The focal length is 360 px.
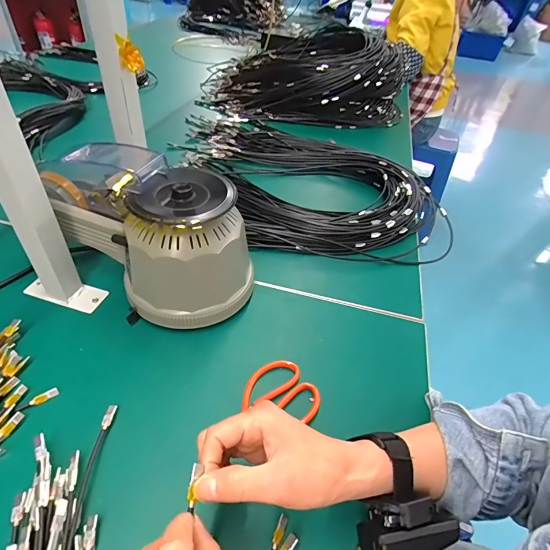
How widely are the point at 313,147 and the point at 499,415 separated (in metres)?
0.64

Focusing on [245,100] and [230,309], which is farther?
[245,100]

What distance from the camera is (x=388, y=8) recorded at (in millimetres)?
1616

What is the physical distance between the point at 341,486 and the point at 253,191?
504 millimetres

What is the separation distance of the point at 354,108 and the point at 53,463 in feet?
3.28

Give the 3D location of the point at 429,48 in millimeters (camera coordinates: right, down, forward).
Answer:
(555, -817, 1291)

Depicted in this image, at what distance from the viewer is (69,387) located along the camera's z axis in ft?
1.22

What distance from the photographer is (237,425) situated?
0.25 m

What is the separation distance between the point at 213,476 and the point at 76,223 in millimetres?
339

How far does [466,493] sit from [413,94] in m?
1.51

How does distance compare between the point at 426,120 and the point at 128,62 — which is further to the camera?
the point at 426,120

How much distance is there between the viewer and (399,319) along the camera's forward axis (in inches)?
18.73

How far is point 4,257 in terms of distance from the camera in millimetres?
538

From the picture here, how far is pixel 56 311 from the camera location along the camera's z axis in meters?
0.44

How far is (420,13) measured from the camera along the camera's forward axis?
4.128 feet

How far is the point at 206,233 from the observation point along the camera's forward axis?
380 mm

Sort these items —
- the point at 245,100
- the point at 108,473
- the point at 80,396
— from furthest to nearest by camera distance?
the point at 245,100
the point at 80,396
the point at 108,473

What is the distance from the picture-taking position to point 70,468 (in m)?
0.31

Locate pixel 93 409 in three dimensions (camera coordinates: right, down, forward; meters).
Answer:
(-0.178, 0.131, 0.351)

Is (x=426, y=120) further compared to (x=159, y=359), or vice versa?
(x=426, y=120)

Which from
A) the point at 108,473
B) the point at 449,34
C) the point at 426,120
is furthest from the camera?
the point at 426,120

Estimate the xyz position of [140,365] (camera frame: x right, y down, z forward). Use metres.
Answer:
(-0.145, 0.098, 0.388)

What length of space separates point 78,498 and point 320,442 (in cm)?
20.7
